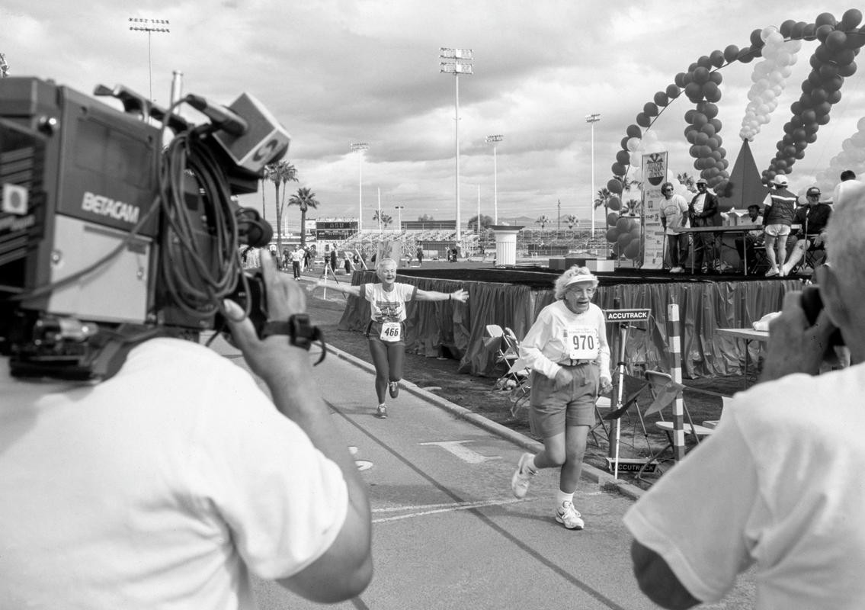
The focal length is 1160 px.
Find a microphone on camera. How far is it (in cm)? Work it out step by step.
Location: (219, 115)
Endpoints: (186, 96), (245, 132)
Size in pixels = √((245 - 186)² + (132 - 96)²) = 69 px
Real size ≈ 12.7 cm
Depth = focal length · real size / size in pixels = 1160 · 12.7 / 69 = 213.5 cm
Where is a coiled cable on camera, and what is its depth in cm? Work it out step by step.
Location: (185, 225)
Endpoints: (188, 132), (206, 316)
Size in pixels = √((206 - 188)² + (316 - 132)²) = 185 px
Real size ≈ 33.5 cm
Depth = focal length · real size / size in pixels = 1160 · 33.5 / 185 = 210.1 cm
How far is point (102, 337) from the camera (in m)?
1.891
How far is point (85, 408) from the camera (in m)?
1.914
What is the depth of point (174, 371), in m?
1.933
